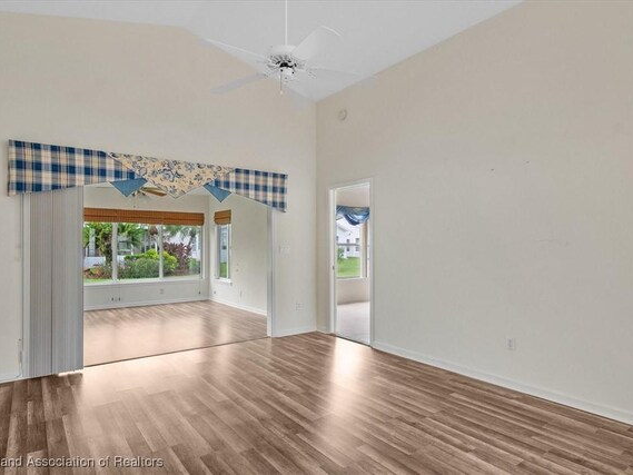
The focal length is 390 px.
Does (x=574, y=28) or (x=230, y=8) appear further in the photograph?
(x=230, y=8)

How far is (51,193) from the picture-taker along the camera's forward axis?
13.3 feet

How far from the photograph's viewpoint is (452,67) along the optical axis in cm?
418

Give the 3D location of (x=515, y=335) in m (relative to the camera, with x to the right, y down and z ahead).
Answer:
(1.85, 0.91, 3.65)

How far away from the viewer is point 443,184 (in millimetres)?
4283

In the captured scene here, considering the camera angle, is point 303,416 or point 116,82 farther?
point 116,82

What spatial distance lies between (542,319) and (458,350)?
3.06ft

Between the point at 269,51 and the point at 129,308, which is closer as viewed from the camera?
the point at 269,51

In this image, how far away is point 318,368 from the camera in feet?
13.8

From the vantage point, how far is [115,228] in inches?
328

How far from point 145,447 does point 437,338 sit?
9.88 feet

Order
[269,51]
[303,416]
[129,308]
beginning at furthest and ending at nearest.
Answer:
[129,308], [303,416], [269,51]

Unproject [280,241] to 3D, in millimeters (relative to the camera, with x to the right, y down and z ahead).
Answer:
(-513, 64, 5692)

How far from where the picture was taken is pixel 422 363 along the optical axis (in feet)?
14.6

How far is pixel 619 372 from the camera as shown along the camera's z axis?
3.03 m

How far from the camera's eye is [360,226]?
9.03 metres

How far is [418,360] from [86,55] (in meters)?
4.99

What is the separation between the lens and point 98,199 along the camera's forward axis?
316 inches

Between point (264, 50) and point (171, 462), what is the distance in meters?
4.50

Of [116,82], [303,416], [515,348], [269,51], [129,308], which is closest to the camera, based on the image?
[269,51]

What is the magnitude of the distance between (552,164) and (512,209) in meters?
0.51

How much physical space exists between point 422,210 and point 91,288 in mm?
6743

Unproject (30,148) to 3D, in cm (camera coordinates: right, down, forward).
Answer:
(-283, -88, 391)
